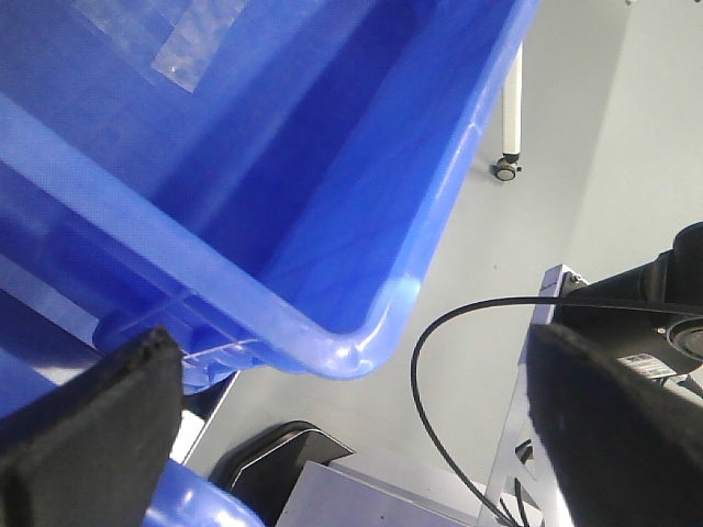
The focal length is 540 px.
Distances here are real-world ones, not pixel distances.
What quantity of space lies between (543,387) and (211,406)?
24.0 centimetres

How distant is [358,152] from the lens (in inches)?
14.80

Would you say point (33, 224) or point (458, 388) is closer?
point (33, 224)

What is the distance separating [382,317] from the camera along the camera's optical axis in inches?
7.70

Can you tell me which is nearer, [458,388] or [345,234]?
[345,234]

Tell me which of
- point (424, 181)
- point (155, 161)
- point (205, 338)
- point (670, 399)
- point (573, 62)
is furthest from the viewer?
point (573, 62)

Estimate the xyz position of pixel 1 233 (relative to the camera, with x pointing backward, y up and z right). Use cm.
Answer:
(-20.3, 0.2, -13.1)

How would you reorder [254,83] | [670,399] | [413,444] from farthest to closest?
[413,444] > [254,83] > [670,399]

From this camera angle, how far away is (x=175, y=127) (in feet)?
1.158

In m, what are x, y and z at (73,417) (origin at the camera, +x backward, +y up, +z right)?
(-0.070, -0.023, -0.036)

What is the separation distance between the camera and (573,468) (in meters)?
0.091

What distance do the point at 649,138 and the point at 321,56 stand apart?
2.121 m

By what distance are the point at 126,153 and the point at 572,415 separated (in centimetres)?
30.7

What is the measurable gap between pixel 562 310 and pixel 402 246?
32.9 cm

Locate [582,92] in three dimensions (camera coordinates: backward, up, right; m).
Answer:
(-2.050, 0.553, 0.870)

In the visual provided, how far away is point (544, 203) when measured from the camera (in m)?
1.741

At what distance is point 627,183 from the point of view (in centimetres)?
199.3

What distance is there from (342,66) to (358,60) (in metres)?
0.021

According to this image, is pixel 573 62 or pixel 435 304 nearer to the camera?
pixel 435 304

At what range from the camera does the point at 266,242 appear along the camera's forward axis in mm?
365

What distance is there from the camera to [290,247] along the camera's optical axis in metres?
0.349

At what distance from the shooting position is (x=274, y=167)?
1.268ft

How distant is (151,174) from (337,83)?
0.180m
